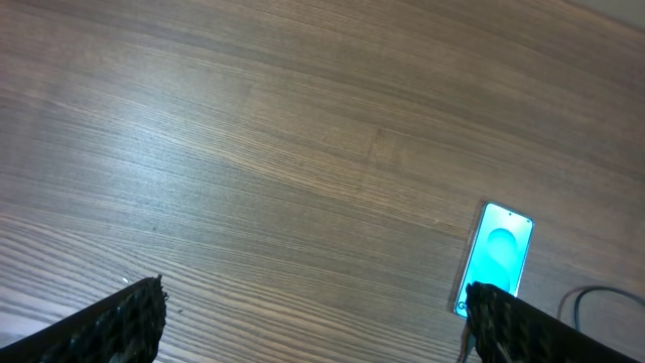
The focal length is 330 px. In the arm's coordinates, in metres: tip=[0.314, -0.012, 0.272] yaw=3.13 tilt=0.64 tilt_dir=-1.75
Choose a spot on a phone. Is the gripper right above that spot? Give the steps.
Phone: pixel (496, 256)
Where the gripper would land: (289, 253)
Error right in the picture ≈ 0.255 m
Error up in the picture ≈ -0.002 m
Picture right, in the arm's axes = (cos(yaw), sin(yaw)) = (cos(3.13), sin(3.13)) = (-1.000, 0.012)
Picture up, in the arm's axes = (-sin(yaw), cos(yaw)) = (-0.012, -1.000)
Move = error right * picture right + error up * picture up = 0.255 * (-1.000, 0.012) + (-0.002) * (-0.012, -1.000) = (-0.255, 0.005) m
New position = tip + move = (0.314, -0.012) + (-0.255, 0.005) = (0.059, -0.007) m
Distance to move = sqrt((-0.255)^2 + 0.005^2) = 0.255 m
Lined up (within 0.02 m)? 0.255 >= 0.02, so no
